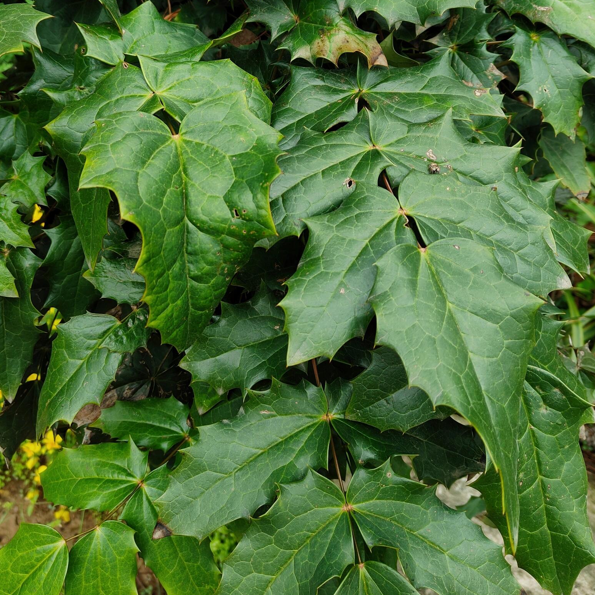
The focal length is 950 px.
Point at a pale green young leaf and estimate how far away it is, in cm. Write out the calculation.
Location: (187, 201)
Endpoints: (187, 114), (189, 343)
Apparent size = sqrt((189 - 187)^2 + (343 - 114)^2) = 229 px
Actual size ≈ 7.9 cm
Distance from the camera = focal length * actual size / apparent size = 950 * 7.9 / 229 = 32.8 cm
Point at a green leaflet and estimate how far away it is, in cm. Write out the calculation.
Location: (460, 338)
Endpoints: (416, 246), (514, 542)
Apparent size = sqrt((514 - 416)^2 + (542 - 246)^2) = 312 px
Actual size ≈ 10.3 cm
Distance from the camera = focal length * actual size / apparent size = 950 * 10.3 / 312 = 31.4 cm
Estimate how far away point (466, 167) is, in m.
0.359
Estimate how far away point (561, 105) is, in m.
0.435
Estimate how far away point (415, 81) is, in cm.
39.7
